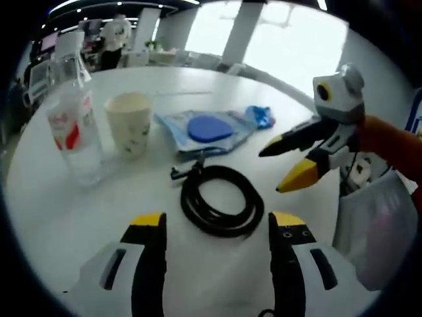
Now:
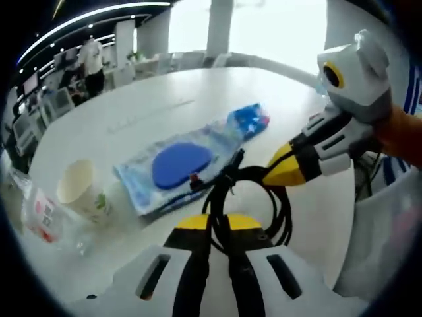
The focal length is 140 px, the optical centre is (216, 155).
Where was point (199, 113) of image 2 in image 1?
[220, 103]
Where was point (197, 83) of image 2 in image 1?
[215, 82]
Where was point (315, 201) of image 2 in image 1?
hidden
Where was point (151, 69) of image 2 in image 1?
[166, 60]
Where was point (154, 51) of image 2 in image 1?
[172, 45]
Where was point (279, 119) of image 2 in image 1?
[282, 124]
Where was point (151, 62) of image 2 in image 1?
[168, 55]
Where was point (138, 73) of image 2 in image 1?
[150, 62]
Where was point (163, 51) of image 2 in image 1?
[180, 47]
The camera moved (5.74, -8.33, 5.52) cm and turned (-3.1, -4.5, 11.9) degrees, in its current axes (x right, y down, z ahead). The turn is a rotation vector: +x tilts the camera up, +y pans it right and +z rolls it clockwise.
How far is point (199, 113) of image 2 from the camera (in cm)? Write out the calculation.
Same point in image 1: (220, 103)
Lens distortion: small
Corrected for the turn = (220, 103) rotated by (3.1, 4.5, -11.9) degrees = (219, 93)
Shift in x = 219 - 199 = 20 px
Pixels from centre = 219 - 216 = 3 px
Depth = (focal length · move right - pixels from centre · move ahead) / shift = (140 · 5.74 - 3 · 5.52) / 20 = (803.6 - 16.56) / 20 = 787.04 / 20 = 39.4 cm
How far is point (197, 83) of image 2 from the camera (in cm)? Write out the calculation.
Same point in image 1: (215, 82)
Lens distortion: too large to triangulate
Estimated depth ≈ 64.7 cm
